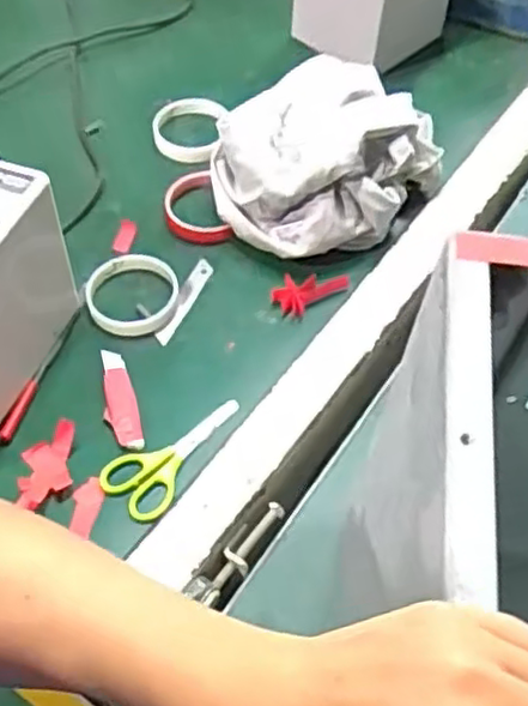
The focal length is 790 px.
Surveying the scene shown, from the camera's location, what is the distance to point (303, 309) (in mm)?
724

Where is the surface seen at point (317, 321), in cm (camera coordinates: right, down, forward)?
(4.6, -2.4, 72.2)

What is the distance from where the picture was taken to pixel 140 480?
0.61 metres

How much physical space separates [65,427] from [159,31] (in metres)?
0.57

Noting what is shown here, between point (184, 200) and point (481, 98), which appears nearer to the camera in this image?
point (184, 200)

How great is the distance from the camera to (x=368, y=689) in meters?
0.21

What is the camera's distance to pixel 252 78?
958 millimetres

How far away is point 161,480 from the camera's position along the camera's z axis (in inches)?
24.22

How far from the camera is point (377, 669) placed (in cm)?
21.4

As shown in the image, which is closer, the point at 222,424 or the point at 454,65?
the point at 222,424

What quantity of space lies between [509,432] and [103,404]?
34.7 centimetres

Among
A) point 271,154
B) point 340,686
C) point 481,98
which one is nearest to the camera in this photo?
point 340,686

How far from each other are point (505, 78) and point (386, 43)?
14.7cm

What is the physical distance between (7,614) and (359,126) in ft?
2.00

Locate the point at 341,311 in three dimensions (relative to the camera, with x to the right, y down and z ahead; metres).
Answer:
(0.067, -0.033, 0.727)

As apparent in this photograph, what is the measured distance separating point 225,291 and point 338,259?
4.30 inches

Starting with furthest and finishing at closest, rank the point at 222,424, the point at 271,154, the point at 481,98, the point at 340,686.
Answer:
the point at 481,98
the point at 271,154
the point at 222,424
the point at 340,686

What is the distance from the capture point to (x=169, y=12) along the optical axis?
1.00 m

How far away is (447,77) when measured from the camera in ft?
3.19

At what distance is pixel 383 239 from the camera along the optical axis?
0.78m

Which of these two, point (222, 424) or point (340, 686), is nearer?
point (340, 686)

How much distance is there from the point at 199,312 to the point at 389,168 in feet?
0.70

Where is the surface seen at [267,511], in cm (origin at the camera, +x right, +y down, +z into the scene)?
(0.1, 12.7, 61.8)
